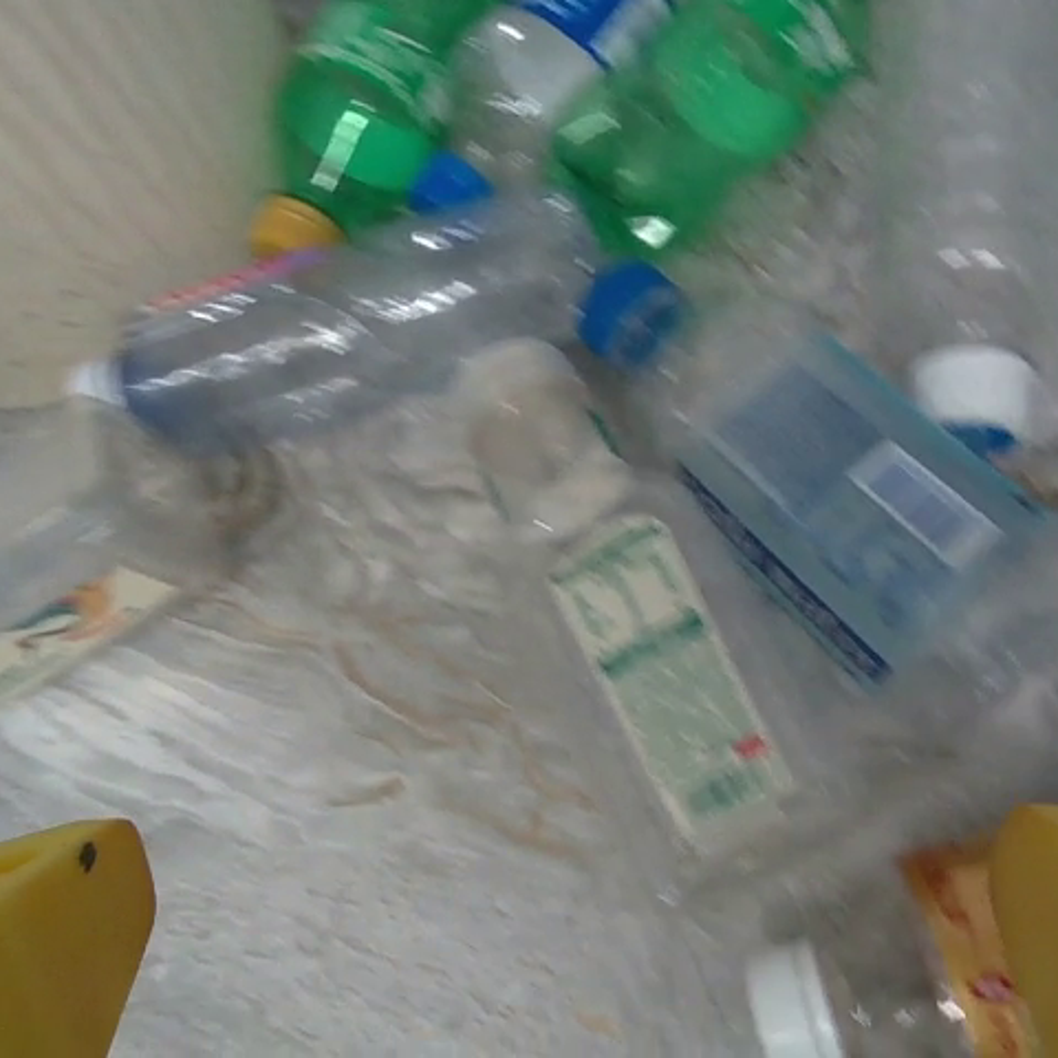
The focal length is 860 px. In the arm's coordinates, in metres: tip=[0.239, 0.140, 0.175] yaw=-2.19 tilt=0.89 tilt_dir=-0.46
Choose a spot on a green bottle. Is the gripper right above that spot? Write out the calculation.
Green bottle: pixel (362, 115)
Going straight down, the gripper lands at: (686, 895)
Offset right in the image ≈ -0.088 m
Offset up in the image ≈ 0.251 m
Image right, in the arm's axes = (cos(yaw), sin(yaw)) = (cos(-2.19), sin(-2.19)) = (-0.580, -0.814)
Image up, in the arm's axes = (-sin(yaw), cos(yaw)) = (0.814, -0.580)
Move = offset right × image right + offset up × image up = -0.088 × (-0.580, -0.814) + 0.251 × (0.814, -0.580) = (0.255, -0.074) m
Goal = tip + move = (0.239, 0.140) + (0.255, -0.074) = (0.494, 0.066) m
Length of the move = √(0.255² + (-0.074)²) = 0.266 m
Lined up (within 0.02 m)? 0.266 ≥ 0.02, so no
